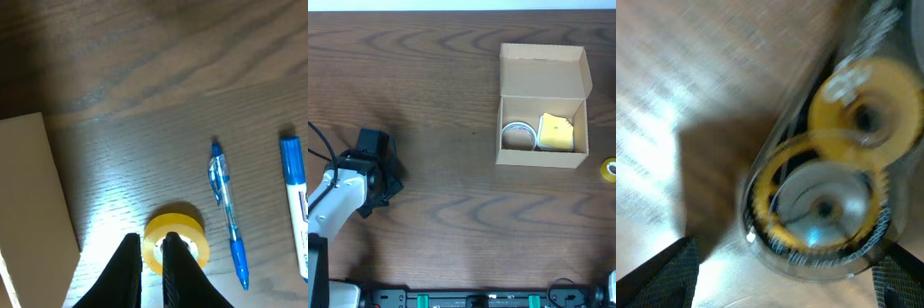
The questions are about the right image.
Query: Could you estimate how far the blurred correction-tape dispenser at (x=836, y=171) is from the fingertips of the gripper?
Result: about 0.037 metres
